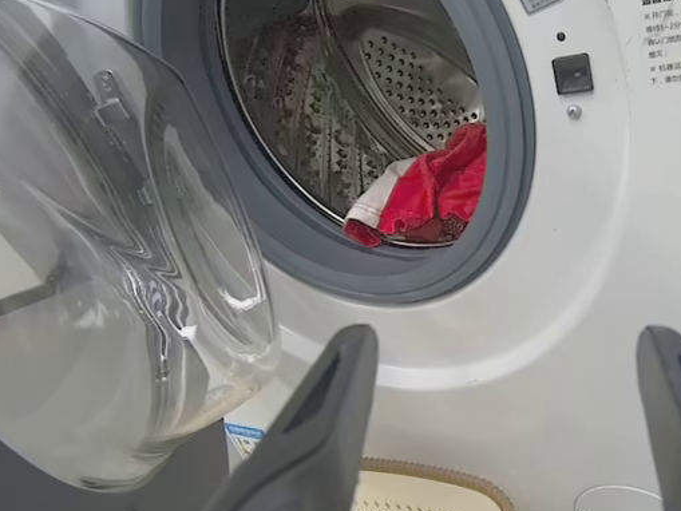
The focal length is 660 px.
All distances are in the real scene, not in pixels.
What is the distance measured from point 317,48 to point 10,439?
0.572 m

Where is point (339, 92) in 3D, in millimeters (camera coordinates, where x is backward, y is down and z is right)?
(-758, -187, 0)

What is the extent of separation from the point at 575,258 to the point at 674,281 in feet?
0.221

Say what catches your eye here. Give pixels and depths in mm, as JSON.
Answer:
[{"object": "washing machine", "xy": [674, 293], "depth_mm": 357}]

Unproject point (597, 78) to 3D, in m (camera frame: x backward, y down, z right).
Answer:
(-0.334, -0.098, 0.139)

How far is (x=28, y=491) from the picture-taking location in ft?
0.837

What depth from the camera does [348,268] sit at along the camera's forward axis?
0.557 m

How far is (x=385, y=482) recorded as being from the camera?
0.595 meters

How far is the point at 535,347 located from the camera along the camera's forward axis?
0.451 m

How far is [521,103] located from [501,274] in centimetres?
13.2

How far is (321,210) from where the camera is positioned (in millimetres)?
604

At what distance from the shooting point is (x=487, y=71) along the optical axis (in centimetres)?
36.5

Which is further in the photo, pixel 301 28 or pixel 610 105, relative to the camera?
pixel 301 28

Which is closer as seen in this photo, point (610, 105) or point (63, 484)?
point (63, 484)

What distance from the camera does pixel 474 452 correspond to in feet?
1.784

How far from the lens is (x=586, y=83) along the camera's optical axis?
33.8cm

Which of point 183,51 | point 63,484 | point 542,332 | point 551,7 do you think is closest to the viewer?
point 63,484

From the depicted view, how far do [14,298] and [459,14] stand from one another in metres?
0.253
